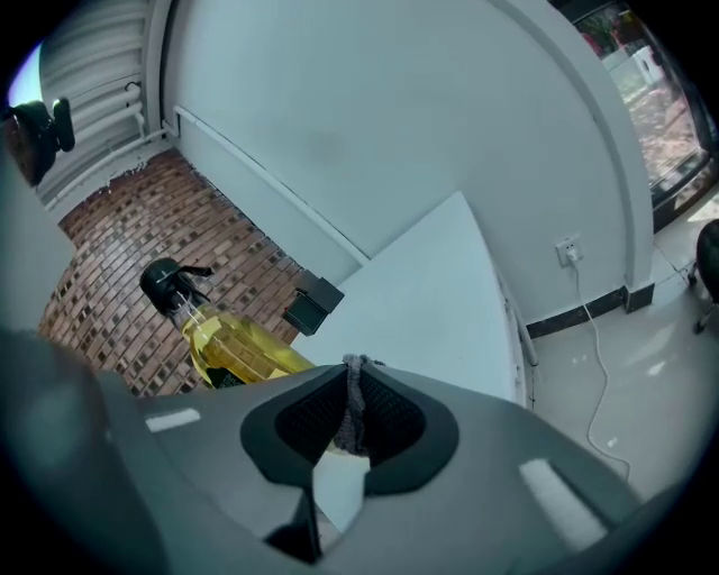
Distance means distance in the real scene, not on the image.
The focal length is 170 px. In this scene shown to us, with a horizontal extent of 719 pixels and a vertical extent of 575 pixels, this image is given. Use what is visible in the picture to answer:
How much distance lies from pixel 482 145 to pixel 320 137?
1.469 ft

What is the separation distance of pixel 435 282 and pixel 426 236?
0.573 ft

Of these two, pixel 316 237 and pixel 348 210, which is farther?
pixel 316 237

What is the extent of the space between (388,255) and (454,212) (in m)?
0.224

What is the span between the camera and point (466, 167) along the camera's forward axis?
0.327 metres

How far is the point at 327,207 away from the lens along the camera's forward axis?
1.971 feet

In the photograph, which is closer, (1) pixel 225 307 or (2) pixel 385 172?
(2) pixel 385 172

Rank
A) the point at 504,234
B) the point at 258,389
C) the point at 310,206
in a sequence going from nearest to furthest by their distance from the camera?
the point at 258,389, the point at 504,234, the point at 310,206

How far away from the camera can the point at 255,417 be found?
45mm

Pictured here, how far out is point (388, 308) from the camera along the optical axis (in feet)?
0.862

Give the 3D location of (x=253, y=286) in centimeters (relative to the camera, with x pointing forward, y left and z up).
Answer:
(77.0, 52.7, -2.2)

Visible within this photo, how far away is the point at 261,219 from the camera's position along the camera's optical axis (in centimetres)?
81.4

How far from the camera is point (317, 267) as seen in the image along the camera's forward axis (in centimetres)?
88.4

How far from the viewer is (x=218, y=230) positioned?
0.743 meters

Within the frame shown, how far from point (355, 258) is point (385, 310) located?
1.496 ft

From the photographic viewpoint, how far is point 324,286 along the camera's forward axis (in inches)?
21.38

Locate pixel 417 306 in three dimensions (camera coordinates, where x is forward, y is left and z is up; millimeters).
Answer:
(206, -74, -30)
